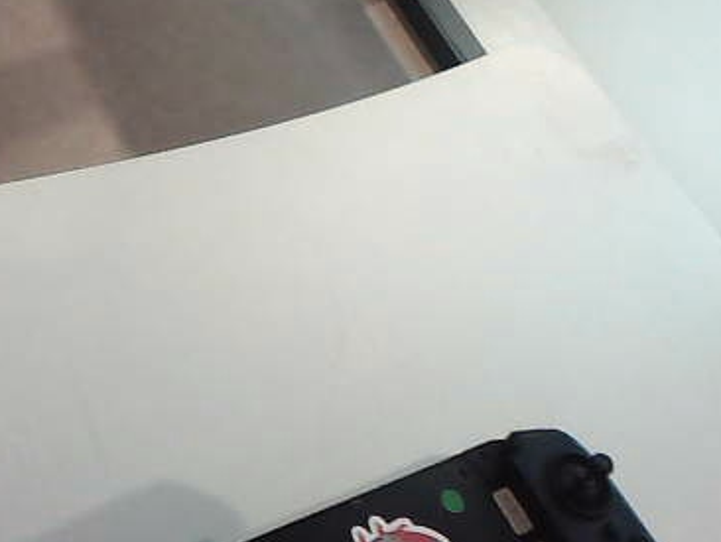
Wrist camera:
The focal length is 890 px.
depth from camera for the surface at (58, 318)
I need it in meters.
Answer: 0.382 meters
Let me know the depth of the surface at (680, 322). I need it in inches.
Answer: 21.6 inches
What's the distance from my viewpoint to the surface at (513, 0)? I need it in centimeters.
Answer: 174.1 centimeters
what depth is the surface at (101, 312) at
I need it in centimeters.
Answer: 39.2 centimeters
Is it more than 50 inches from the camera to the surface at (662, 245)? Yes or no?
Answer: no
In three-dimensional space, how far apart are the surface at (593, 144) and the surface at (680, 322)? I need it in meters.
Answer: 0.135 meters
